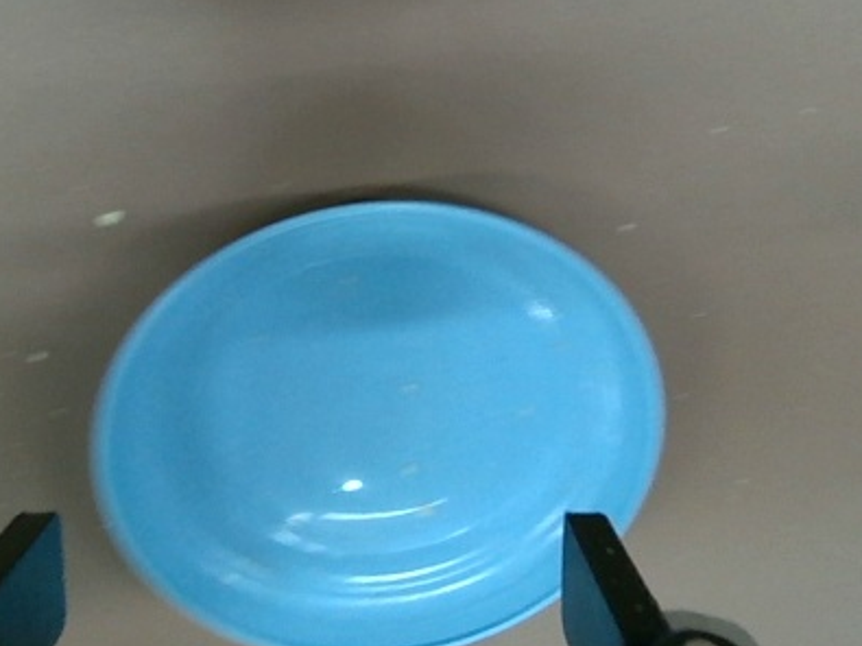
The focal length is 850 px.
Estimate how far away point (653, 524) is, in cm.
35.8
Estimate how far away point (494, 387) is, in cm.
31.6
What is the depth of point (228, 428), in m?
0.312
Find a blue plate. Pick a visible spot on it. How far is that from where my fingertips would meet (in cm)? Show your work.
Where the fingertips would meet: at (317, 529), depth ~ 16.4 cm
Blue plate: at (354, 420), depth ~ 31.7 cm
Forward = object depth - fingertip depth = 31.7 - 16.4 = 15.3 cm
Right of the fingertips ~ 0.5 cm
Down from the fingertips ~ 1.7 cm
Distance = sqrt(forward**2 + right**2 + down**2) = sqrt(15.3**2 + 0.5**2 + 1.7**2) = 15.4 cm
